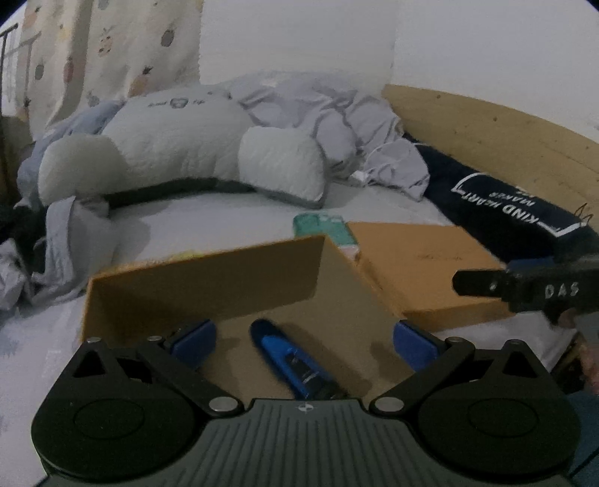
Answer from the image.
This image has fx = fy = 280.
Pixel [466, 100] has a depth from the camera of 90.9 cm.
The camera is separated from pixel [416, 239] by 51.6 cm.
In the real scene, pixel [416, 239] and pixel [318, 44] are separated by 125.6 cm, point to point.
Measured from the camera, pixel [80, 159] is 42.2 cm away.
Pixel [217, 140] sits 63.1 cm from the camera.
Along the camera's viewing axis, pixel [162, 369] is 7.1 cm out.
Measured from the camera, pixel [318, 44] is 115.0 cm away.
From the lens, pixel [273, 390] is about 28.9 cm away.
